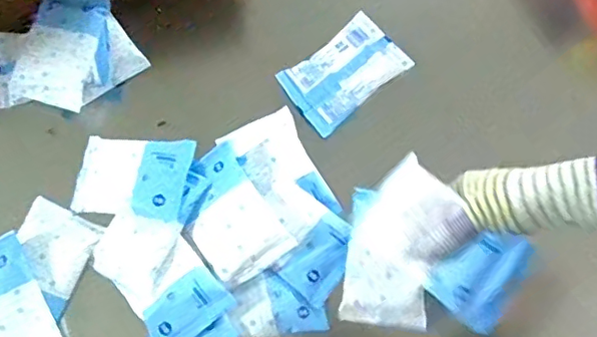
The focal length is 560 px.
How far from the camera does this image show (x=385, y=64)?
2.067 ft

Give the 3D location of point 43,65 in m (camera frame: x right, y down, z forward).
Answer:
(-0.277, -0.112, 0.606)

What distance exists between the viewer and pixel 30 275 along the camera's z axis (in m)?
0.560

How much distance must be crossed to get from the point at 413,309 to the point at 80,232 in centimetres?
35.2

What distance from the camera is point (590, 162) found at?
1.328ft

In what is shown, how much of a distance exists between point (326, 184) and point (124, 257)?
0.220 metres

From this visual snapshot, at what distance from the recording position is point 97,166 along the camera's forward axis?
1.965ft

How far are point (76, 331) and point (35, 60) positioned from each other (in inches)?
13.38

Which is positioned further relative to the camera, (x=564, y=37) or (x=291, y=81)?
(x=564, y=37)

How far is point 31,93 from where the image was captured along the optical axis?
0.622 meters

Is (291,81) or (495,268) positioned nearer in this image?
(495,268)

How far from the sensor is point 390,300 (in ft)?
1.797

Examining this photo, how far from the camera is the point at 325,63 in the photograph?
24.62 inches

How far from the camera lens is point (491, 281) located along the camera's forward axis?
1.493ft

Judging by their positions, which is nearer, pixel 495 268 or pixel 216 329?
pixel 495 268

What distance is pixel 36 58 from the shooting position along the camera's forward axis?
1.988 ft

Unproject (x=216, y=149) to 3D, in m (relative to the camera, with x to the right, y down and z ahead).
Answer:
(-0.085, -0.019, 0.581)

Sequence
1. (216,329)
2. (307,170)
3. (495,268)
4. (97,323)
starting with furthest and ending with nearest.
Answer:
(97,323) → (307,170) → (216,329) → (495,268)

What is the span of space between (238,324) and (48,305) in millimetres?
194

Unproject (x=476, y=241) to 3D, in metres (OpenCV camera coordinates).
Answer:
(0.144, 0.059, 0.450)

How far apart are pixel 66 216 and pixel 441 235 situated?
39.1cm

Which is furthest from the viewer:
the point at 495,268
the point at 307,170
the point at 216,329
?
the point at 307,170

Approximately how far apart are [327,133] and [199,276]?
0.206 m
